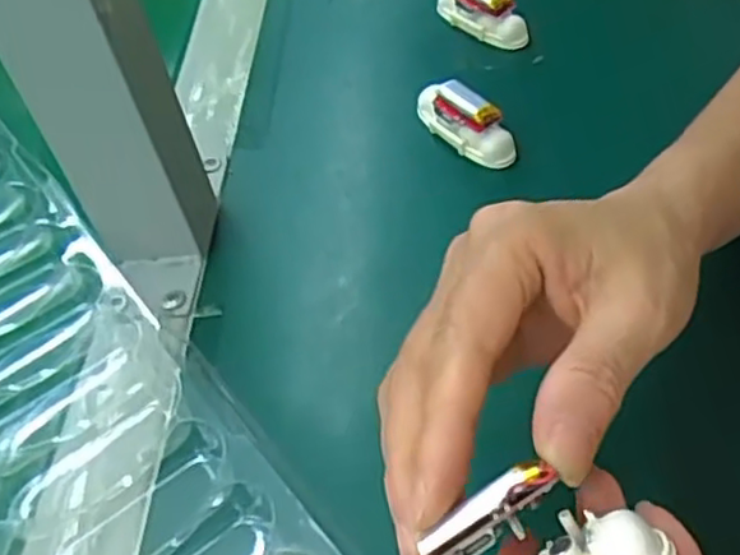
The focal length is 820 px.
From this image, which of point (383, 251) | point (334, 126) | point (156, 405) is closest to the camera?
point (156, 405)

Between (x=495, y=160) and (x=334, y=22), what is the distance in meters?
0.163

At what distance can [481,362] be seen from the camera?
0.666 ft

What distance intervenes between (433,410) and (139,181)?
8.11 inches

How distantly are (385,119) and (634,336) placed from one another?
256 millimetres

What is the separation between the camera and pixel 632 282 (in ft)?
0.730

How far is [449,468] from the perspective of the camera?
195 millimetres

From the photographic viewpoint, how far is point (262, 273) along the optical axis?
37.8 centimetres

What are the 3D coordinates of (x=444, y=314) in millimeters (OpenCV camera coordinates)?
(20, 9, 213)

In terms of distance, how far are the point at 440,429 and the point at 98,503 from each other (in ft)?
0.549

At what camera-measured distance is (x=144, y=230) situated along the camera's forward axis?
379 millimetres

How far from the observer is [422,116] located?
42.8 cm

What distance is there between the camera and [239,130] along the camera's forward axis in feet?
1.463

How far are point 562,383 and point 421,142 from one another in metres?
0.248

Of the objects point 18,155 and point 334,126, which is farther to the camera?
point 334,126

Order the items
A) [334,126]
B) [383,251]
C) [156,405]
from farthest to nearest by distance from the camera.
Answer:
[334,126] → [383,251] → [156,405]

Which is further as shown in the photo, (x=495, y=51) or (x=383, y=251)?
(x=495, y=51)

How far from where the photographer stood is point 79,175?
35.5 cm

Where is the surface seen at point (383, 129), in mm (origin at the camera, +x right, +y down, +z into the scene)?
(8, -78, 434)

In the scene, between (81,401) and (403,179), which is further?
(403,179)

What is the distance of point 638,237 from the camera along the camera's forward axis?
0.233 m

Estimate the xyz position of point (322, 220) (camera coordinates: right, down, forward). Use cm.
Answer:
(-2.1, -2.7, 39.3)

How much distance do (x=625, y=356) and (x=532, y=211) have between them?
0.049m
